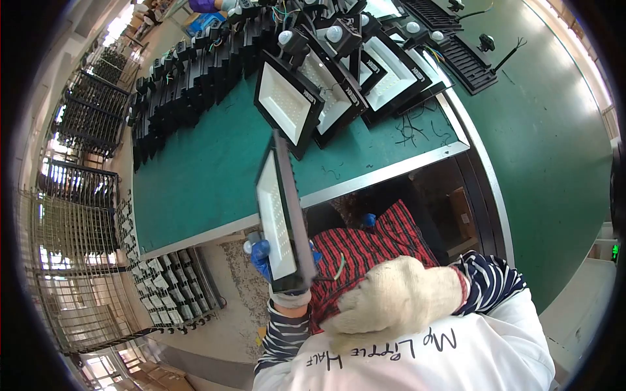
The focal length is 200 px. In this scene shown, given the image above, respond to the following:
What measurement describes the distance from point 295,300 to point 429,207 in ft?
3.141

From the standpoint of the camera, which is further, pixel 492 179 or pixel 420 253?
pixel 420 253

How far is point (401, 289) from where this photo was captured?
0.562 feet

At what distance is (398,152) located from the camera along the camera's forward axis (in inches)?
12.60

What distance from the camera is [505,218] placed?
0.268 m

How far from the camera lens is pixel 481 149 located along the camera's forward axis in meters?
0.291

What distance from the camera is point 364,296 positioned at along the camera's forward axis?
17.6 centimetres

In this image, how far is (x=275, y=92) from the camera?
1.116 ft

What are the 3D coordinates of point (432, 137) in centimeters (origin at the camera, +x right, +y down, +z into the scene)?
(19.6, -9.9, 31.0)

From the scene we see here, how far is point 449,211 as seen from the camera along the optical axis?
3.062ft

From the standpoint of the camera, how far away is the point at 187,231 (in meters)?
0.401

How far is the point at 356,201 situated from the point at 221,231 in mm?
827

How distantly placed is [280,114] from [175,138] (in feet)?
1.198

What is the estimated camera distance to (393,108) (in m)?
0.301

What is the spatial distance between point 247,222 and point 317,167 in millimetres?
171

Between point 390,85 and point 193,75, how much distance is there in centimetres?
41.2

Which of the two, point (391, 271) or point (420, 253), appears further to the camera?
point (420, 253)

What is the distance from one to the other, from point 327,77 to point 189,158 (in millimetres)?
390

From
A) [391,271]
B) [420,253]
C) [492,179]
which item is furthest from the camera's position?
[420,253]

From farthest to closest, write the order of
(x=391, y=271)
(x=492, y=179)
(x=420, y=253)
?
(x=420, y=253) > (x=492, y=179) > (x=391, y=271)

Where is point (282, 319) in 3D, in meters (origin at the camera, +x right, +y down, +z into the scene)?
(-0.065, 0.210, 0.282)

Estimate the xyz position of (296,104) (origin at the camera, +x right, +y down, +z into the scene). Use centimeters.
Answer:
(-4.3, -14.5, 30.6)
